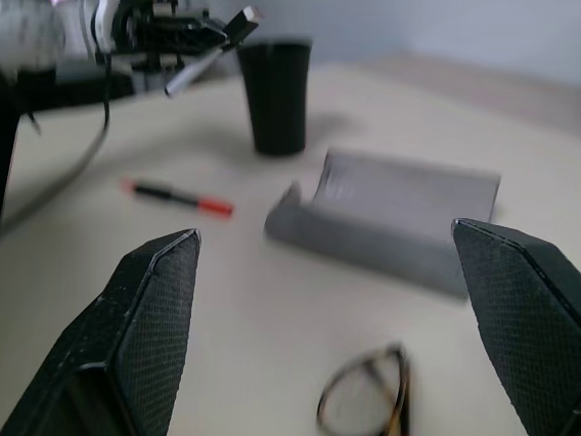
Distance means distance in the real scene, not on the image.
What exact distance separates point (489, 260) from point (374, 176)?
282mm

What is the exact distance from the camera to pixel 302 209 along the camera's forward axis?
0.976ft

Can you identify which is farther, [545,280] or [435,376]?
[435,376]

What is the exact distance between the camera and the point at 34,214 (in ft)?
1.25

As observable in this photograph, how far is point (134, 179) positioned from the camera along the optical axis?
0.42 metres

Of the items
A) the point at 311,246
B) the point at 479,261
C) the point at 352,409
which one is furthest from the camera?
the point at 311,246

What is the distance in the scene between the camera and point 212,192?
1.283 ft

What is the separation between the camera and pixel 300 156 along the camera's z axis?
0.45m

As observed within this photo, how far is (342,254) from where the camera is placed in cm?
28.7

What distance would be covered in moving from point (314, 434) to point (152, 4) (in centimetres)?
31.9

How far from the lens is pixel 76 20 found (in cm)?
32.1

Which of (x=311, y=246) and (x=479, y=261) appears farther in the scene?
(x=311, y=246)

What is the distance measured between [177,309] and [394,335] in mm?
179

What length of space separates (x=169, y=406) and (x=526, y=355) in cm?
6.5

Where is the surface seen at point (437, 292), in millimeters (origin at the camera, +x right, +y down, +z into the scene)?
(94, 47, 258)

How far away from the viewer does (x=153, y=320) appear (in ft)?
0.23

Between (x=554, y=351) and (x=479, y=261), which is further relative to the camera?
(x=479, y=261)

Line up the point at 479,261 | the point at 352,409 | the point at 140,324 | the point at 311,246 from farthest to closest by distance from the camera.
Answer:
the point at 311,246 → the point at 352,409 → the point at 479,261 → the point at 140,324

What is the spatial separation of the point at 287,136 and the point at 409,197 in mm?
154

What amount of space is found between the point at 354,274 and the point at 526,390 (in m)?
0.21

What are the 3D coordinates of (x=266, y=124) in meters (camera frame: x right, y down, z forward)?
(-0.025, -0.098, 0.420)

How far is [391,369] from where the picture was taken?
0.21 metres

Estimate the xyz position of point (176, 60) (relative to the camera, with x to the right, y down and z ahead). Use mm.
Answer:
(-92, -127, 322)
